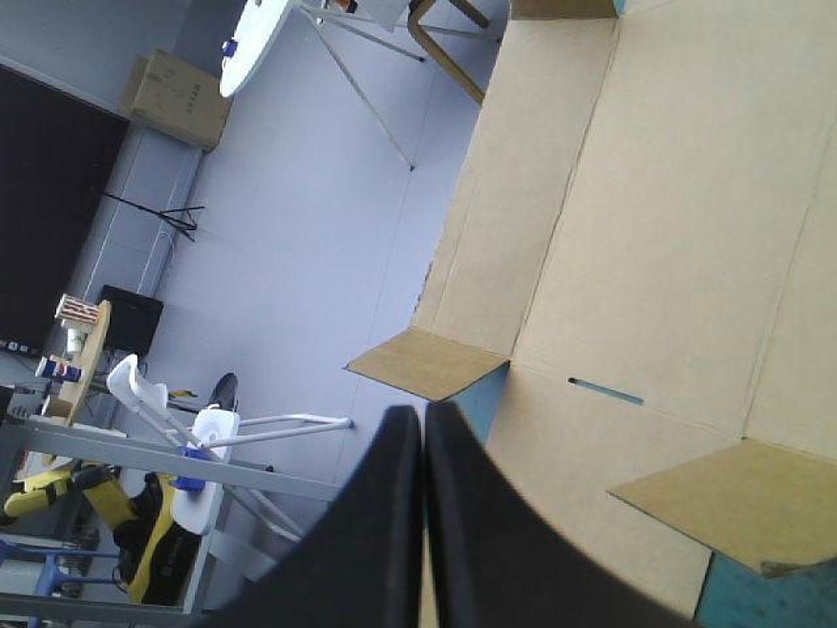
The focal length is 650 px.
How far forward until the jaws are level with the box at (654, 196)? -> Approximately 12.3 inches.
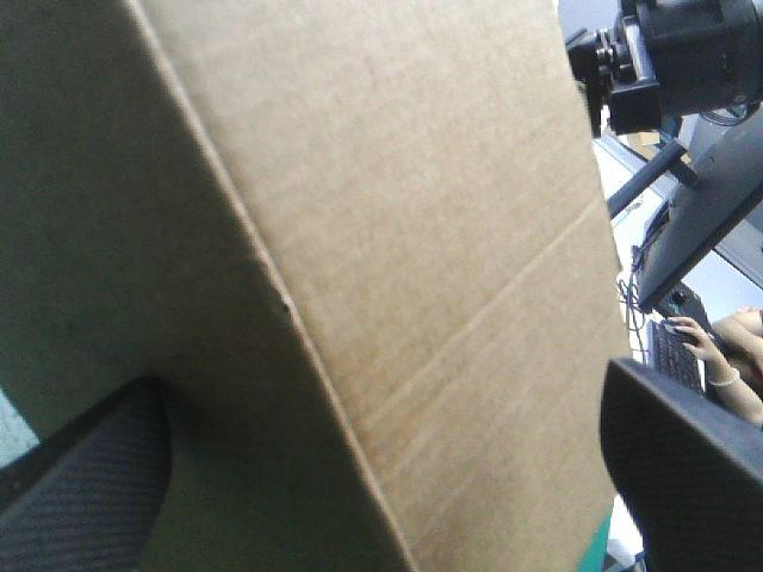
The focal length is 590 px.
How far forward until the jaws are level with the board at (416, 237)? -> Approximately 0.6 inches.
